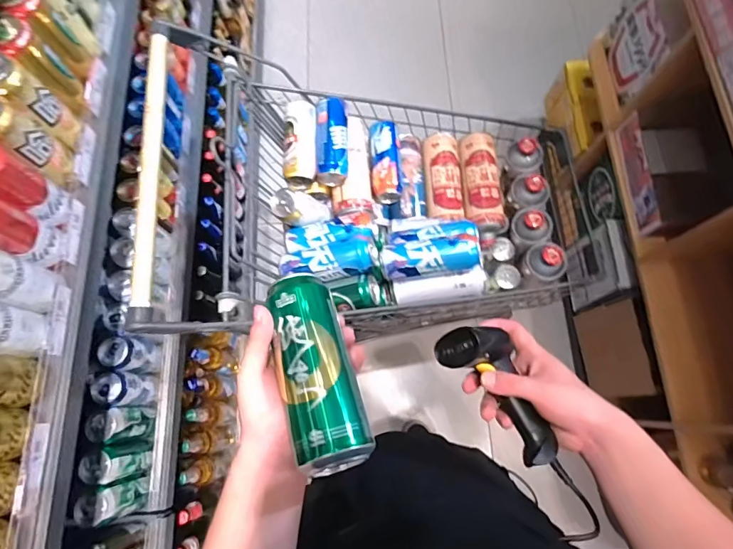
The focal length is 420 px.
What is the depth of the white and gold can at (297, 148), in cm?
85.4
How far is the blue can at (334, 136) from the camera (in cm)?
84.1
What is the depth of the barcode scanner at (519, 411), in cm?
44.7
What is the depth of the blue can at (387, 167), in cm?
90.7
